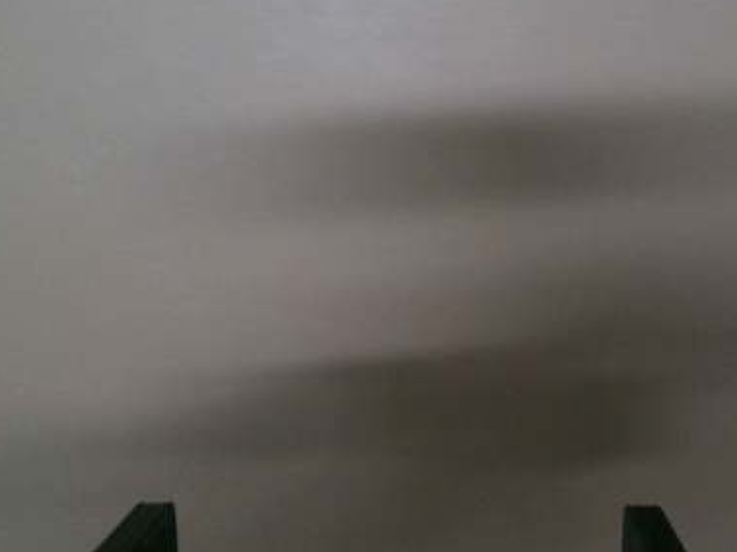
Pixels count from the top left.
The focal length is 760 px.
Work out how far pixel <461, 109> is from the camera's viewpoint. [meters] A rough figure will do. 0.23 m
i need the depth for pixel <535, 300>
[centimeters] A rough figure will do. 24 cm
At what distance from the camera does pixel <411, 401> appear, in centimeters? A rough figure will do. 25 cm
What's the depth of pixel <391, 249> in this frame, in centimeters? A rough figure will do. 24 cm
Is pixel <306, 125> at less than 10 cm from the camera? no
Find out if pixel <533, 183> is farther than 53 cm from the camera no
